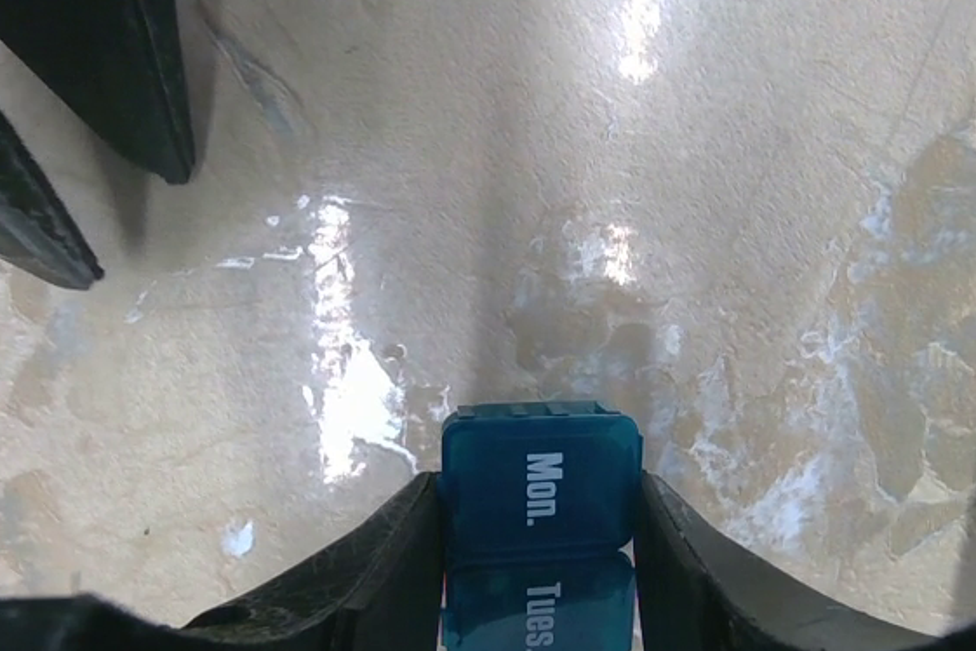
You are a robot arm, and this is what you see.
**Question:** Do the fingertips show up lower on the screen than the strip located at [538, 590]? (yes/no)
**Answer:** no

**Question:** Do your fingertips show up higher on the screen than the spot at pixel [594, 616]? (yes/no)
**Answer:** yes

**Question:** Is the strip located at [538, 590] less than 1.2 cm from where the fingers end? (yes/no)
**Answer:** no

